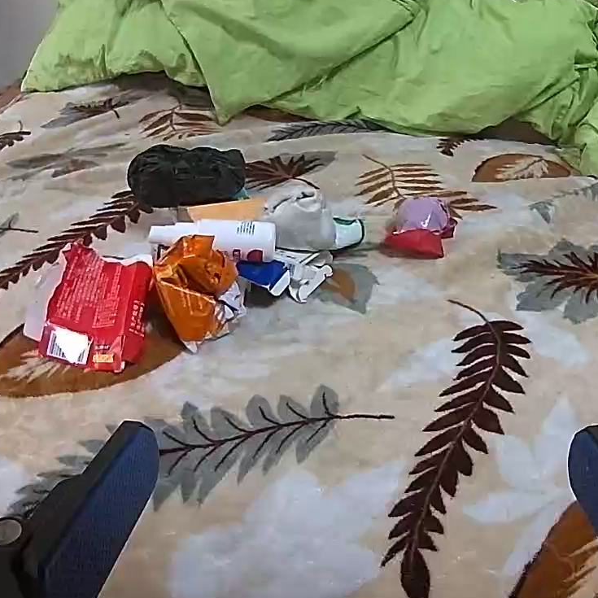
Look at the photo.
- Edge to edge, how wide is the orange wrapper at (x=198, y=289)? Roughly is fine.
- Roughly 56 mm.
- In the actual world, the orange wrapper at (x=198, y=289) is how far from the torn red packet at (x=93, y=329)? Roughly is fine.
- Roughly 79 mm.
